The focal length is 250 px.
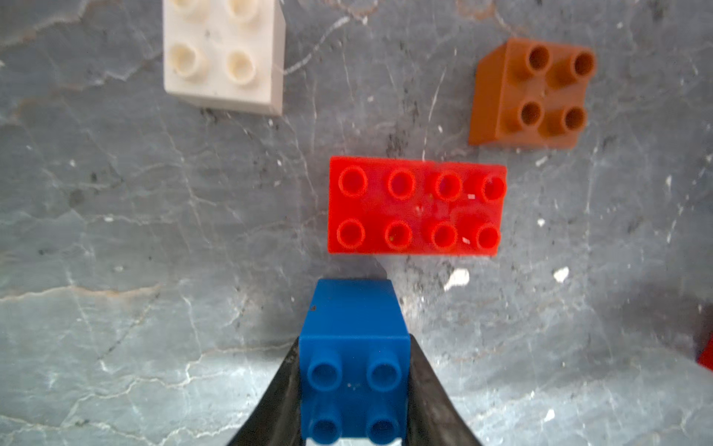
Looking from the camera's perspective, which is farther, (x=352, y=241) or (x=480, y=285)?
(x=480, y=285)

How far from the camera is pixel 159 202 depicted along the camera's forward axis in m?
0.10

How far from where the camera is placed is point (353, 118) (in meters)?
0.10

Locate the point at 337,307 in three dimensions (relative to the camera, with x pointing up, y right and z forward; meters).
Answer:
(-0.030, -0.007, 0.086)

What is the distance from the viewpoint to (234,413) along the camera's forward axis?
0.11 meters

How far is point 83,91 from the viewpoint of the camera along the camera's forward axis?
3.53 inches

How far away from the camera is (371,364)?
6.6 centimetres

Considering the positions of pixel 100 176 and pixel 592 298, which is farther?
pixel 592 298

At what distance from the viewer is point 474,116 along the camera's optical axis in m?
0.10

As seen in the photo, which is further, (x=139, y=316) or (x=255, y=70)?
(x=139, y=316)

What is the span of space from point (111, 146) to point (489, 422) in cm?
20.3

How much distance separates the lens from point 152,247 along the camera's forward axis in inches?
3.90

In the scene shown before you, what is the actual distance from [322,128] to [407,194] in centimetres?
4.3

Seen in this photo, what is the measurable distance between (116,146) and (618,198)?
214mm

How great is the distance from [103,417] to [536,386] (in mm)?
200

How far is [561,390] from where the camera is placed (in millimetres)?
128

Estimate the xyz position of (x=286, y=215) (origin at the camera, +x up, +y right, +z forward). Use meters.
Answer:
(-0.001, -0.029, 0.102)

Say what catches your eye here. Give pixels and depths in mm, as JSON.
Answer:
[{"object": "blue brick", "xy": [353, 320], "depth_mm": 79}, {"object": "long red brick", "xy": [414, 209], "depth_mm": 87}]
